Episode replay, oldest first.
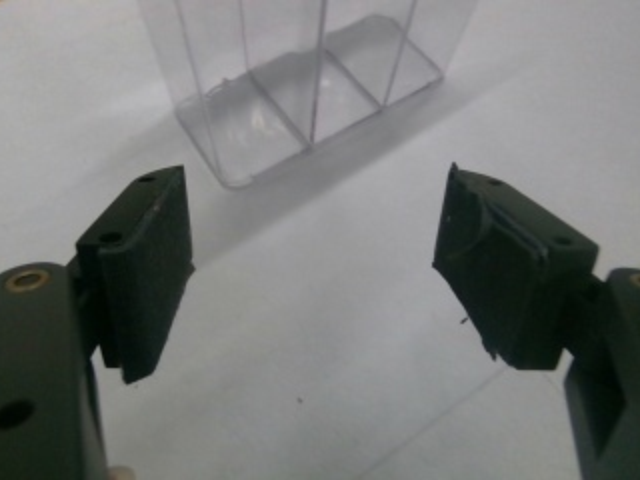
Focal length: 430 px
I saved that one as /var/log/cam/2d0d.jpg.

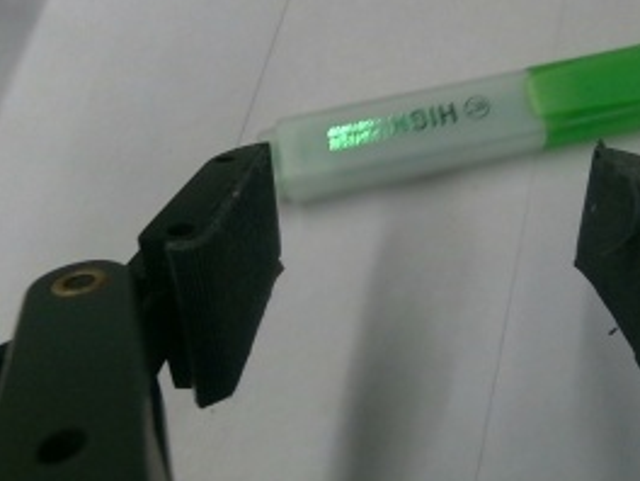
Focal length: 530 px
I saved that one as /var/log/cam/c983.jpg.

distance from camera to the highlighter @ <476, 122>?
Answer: approximately 5.8 inches
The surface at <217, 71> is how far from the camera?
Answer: approximately 6.9 inches
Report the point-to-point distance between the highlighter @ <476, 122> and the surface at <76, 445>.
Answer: approximately 5.0 inches
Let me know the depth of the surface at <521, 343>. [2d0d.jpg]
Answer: approximately 3.4 inches
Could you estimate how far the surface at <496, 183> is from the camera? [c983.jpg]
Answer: approximately 5.9 inches
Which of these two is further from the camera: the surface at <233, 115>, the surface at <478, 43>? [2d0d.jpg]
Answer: the surface at <478, 43>
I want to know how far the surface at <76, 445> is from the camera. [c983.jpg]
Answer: approximately 2.2 inches
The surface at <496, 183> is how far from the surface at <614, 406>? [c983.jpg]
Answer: approximately 2.7 inches
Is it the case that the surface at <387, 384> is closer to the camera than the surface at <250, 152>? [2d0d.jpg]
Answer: yes
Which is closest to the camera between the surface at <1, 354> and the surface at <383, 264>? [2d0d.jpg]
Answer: the surface at <1, 354>
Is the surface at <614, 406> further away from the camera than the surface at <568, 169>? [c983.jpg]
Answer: no
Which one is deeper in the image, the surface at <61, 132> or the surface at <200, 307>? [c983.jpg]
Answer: the surface at <61, 132>
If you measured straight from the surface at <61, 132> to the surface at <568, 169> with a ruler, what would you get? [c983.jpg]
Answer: approximately 6.4 inches
